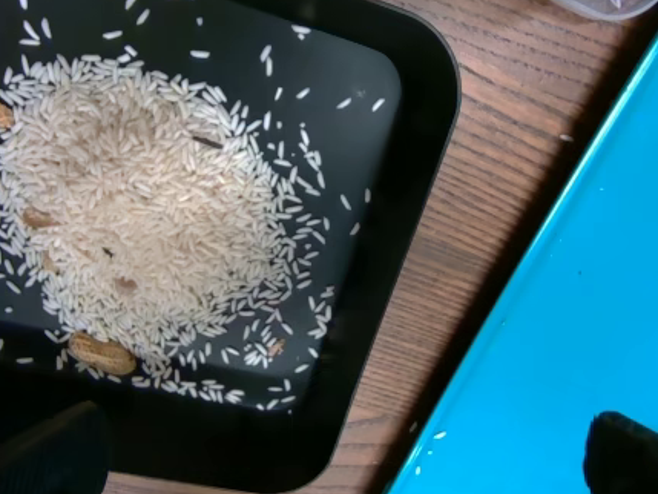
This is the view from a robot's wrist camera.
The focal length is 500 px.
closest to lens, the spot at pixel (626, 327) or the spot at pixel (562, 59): The spot at pixel (562, 59)
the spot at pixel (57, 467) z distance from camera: 8 cm
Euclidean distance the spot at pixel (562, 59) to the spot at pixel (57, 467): 20 cm
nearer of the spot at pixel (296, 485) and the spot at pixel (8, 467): The spot at pixel (8, 467)
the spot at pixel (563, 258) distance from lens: 22 cm
